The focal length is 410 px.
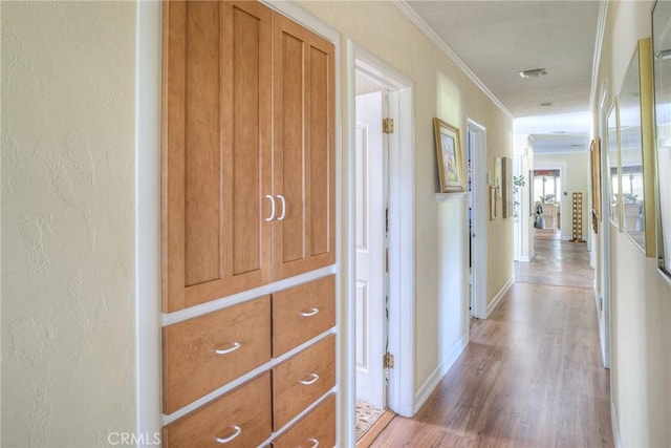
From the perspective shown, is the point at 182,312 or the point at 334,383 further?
the point at 334,383

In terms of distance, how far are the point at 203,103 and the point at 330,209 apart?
28.0 inches

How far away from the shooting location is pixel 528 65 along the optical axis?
352 centimetres

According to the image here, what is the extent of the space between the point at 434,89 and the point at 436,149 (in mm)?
425

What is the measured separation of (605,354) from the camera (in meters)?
3.24

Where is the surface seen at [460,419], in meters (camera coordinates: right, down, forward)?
(0.76, 1.19, 2.49)

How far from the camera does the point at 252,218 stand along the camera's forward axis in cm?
128

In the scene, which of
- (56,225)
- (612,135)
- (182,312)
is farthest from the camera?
(612,135)

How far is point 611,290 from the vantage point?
2.46 m

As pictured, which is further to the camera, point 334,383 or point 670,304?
point 334,383

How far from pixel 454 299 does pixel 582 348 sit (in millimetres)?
1297

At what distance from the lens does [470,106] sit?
12.5 feet

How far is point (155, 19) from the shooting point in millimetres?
998

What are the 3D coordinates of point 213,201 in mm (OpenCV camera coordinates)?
(-343, -62, 1146)

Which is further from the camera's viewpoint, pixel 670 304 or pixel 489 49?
pixel 489 49

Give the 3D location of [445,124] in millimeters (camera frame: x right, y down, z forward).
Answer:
(813, -739, 3023)

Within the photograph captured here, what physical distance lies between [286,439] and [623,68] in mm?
1906

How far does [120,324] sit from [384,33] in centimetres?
190

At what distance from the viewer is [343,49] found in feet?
5.88

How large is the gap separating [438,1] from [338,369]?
2045 mm

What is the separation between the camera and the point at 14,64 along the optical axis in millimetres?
768

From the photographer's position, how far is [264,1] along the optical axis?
1308mm

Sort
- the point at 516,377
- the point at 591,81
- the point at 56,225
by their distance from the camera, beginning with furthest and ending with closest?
the point at 591,81, the point at 516,377, the point at 56,225
